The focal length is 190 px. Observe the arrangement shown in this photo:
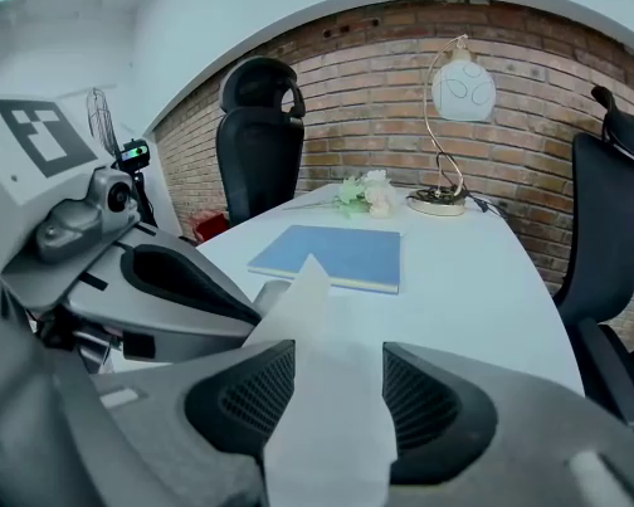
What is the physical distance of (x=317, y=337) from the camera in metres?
0.168

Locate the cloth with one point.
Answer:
[320,423]

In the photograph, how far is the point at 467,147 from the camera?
0.456 meters

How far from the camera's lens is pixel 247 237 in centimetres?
38.2

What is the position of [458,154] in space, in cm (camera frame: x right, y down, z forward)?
(45.7, -33.0, 48.1)

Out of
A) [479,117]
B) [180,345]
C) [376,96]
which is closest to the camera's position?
[180,345]

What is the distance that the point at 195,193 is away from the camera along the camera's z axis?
156.6 centimetres

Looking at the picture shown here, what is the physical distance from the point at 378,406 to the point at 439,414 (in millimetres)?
72

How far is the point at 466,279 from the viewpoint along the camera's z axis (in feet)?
0.651

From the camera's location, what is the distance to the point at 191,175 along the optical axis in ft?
4.837

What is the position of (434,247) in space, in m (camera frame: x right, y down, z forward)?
(0.188, -0.010, 0.271)

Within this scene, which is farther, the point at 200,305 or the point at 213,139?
the point at 213,139

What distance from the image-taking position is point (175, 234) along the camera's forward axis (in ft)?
7.376

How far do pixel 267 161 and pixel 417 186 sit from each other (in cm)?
51.4

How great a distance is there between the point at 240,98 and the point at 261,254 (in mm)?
407

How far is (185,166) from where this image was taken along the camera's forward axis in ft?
4.850

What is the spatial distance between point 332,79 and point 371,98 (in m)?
0.181

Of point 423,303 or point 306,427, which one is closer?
point 306,427
